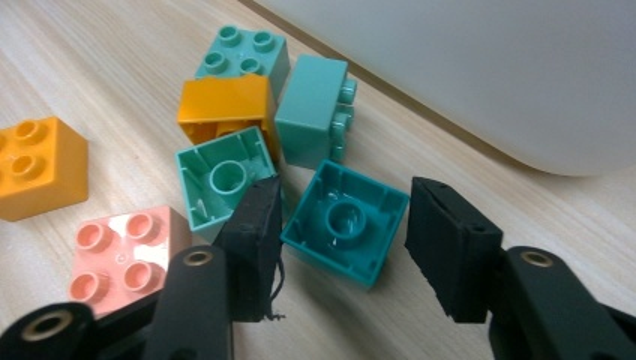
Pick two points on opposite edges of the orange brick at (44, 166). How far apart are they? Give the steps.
Physical span ≈ 3.7 cm
Edge pixels: (44, 119), (44, 212)
Apparent span = 212 - 119 = 93 px
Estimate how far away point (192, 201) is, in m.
0.102
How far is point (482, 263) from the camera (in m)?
0.070
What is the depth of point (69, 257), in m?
0.124
